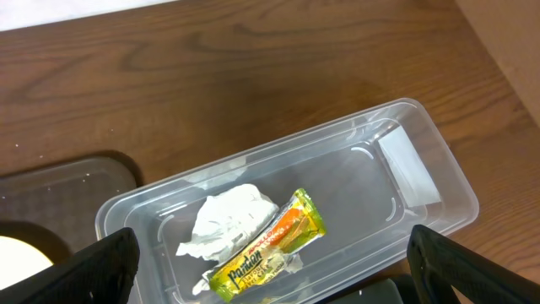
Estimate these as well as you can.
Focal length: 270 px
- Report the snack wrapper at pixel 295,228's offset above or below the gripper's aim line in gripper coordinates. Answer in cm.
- Down: 11.8 cm.
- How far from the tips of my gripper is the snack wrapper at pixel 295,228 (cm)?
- 19.4 cm.
